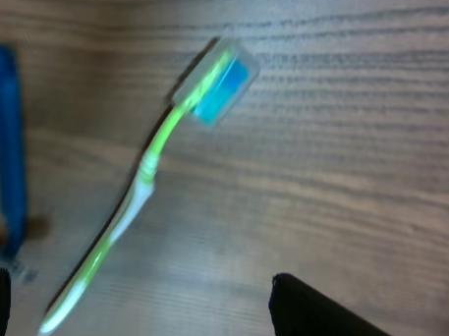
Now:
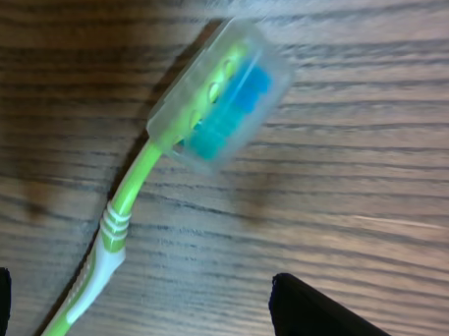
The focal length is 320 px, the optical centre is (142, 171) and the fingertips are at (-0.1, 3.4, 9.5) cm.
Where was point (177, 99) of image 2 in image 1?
[191, 81]
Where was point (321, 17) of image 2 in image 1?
[277, 38]
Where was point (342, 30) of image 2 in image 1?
[290, 47]
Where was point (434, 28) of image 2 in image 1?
[345, 47]
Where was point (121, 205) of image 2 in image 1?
[154, 150]
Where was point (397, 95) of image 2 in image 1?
[327, 87]
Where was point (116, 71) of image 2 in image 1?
[155, 67]
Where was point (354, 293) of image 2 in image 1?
[314, 233]
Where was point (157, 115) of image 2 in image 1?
[179, 91]
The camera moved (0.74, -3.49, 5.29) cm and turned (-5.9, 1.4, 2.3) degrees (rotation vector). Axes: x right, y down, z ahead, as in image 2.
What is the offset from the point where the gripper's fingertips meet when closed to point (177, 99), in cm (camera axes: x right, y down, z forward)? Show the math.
Same point in image 1: (191, 81)
Lens distortion: small
Without the rotation = (191, 81) rotated by (5.9, -1.4, -2.3) degrees = (180, 43)
Parallax in y = 43 - 99 = -56 px
Pixels from centre = 43 - 171 = -128 px
Depth = (focal length · move down - pixels from centre · move ahead) / parallax = (320 · (-3.49) - (-128) · 5.29) / (-56) = (-1116.8 - (-677.12)) / (-56) = -439.68 / (-56) = 7.9 cm
Right of the camera = (x - centre x) · depth / focal length = (177 - 142) · 7.9 / 320 = 0.9 cm
Down from the camera = (y - centre y) · depth / focal length = (99 - 171) · 7.9 / 320 = -1.8 cm
From the fingertips = (right, down, depth) - fingertips = (0.9, -1.8, 7.9) - (-0.1, 3.4, 9.5) = (1.0, -5.2, -1.6) cm
Would the fingertips close on that exact spot? no
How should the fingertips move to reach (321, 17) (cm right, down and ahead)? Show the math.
Same point in image 1: (277, 38)
Lens distortion: small
Without the rotation = (277, 38) rotated by (5.9, -1.4, -2.3) degrees = (268, -6)
Parallax in x = 268 - 321 = -53 px
Pixels from centre = 268 - 142 = 126 px
Depth = (focal length · move right - pixels from centre · move ahead) / parallax = (320 · 0.74 - 126 · 5.29) / (-53) = (236.8 - 666.54) / (-53) = -429.74 / (-53) = 8.1 cm
Right of the camera = (x - centre x) · depth / focal length = (321 - 142) · 8.1 / 320 = 4.5 cm
Down from the camera = (y - centre y) · depth / focal length = (17 - 171) · 8.1 / 320 = -3.9 cm
From the fingertips = (right, down, depth) - fingertips = (4.5, -3.9, 8.1) - (-0.1, 3.4, 9.5) = (4.6, -7.3, -1.4) cm
Would the fingertips close on that exact spot? no
